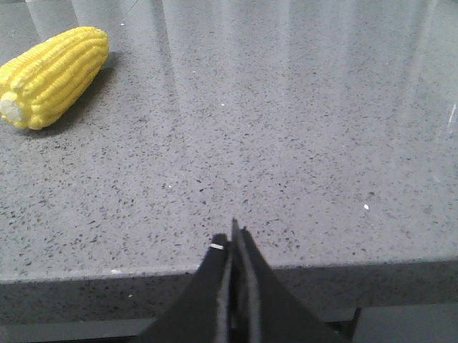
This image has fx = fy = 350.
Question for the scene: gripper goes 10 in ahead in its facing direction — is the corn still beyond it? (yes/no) No.
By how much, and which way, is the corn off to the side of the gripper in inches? 5.4 in to the left, approximately.
